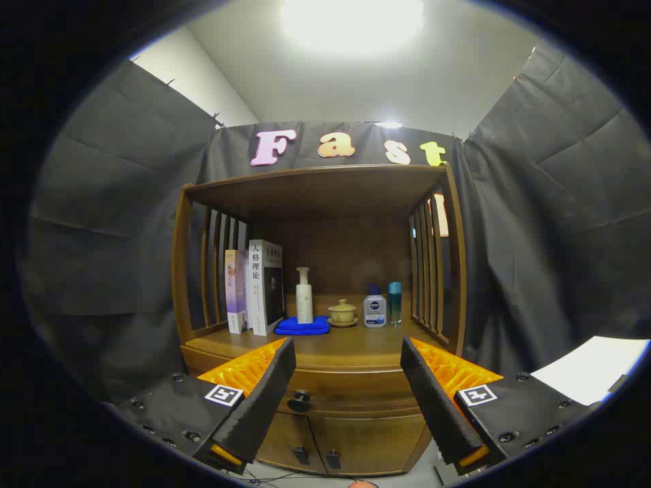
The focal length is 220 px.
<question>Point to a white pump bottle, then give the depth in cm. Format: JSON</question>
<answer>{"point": [304, 295], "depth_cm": 59.1}</answer>
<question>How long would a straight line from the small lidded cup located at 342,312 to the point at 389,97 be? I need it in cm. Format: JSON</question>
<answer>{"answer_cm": 297.9}</answer>
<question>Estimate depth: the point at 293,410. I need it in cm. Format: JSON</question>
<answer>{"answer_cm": 27.5}</answer>
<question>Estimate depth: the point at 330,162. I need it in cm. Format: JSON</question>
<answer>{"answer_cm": 149.4}</answer>
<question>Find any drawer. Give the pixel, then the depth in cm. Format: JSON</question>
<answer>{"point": [348, 388], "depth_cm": 29.3}</answer>
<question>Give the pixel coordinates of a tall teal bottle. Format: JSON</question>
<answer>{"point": [395, 302]}</answer>
